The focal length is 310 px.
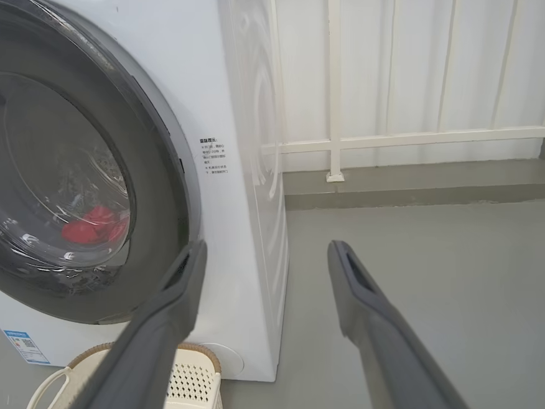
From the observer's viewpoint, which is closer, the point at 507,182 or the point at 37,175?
the point at 37,175

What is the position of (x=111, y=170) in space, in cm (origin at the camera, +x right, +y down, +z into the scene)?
(-24.9, -5.2, 45.2)

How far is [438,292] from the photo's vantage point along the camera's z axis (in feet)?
2.45

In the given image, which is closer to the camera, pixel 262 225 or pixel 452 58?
pixel 262 225

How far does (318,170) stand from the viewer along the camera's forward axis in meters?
1.27

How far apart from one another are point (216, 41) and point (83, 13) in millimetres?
149

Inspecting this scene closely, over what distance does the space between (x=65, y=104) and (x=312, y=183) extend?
90.8 centimetres

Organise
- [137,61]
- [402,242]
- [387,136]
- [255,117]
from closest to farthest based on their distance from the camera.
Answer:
[137,61]
[255,117]
[402,242]
[387,136]

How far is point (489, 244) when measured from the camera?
879mm

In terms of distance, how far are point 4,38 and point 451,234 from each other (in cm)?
107.9

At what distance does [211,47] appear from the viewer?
30.8 centimetres

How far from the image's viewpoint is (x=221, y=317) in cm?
49.0

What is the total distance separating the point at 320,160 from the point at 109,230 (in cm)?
89.1

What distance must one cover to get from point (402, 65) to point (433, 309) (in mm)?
804

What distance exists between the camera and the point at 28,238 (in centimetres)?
48.6

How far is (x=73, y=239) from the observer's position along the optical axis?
51.1 centimetres

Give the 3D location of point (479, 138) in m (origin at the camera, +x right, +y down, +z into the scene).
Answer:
(0.753, -0.240, 1.122)

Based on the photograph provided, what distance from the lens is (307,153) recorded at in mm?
1216

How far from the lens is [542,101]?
1.10 meters

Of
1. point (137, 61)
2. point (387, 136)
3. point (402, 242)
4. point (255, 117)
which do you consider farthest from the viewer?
point (387, 136)

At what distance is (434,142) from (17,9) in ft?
3.93

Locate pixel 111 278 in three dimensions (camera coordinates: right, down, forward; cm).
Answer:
(-24.7, 11.4, 45.3)

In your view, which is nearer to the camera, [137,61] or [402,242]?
[137,61]
